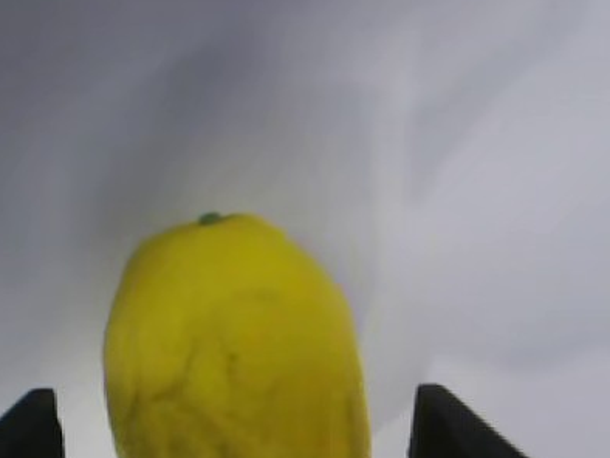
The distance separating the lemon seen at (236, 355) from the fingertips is 1.4 cm.
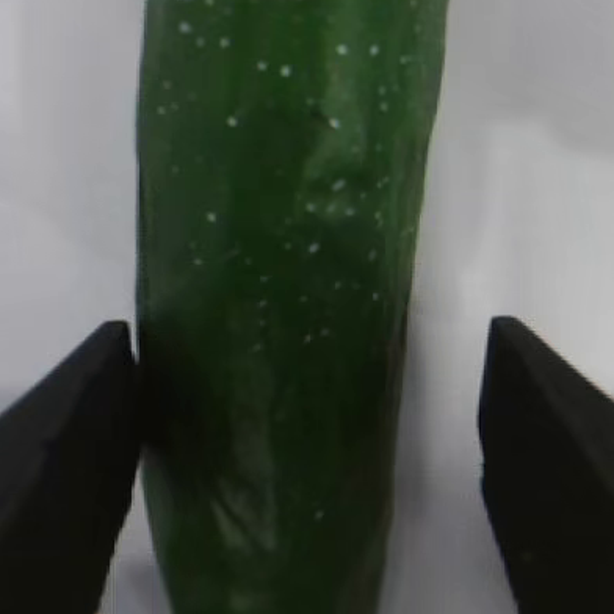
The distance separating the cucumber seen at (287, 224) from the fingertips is 3.1 cm.
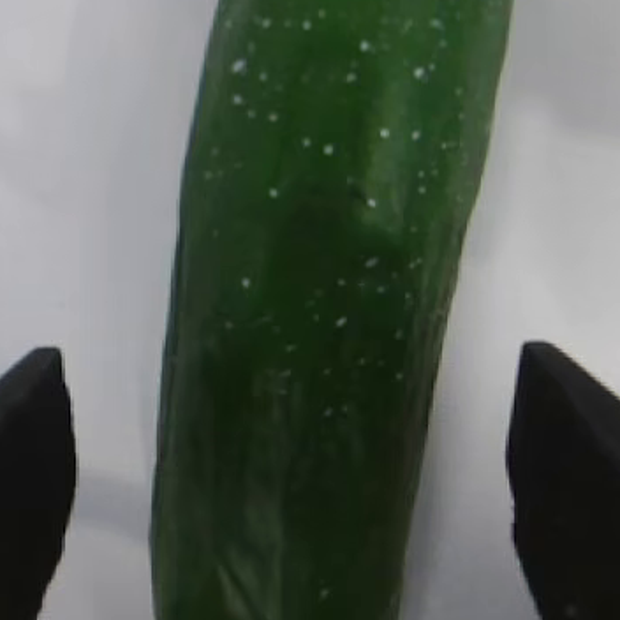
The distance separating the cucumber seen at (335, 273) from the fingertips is 2.0 cm.
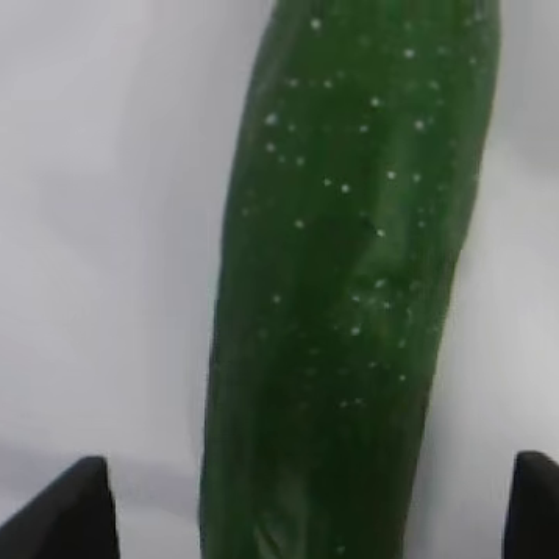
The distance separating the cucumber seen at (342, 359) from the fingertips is 2.7 cm.
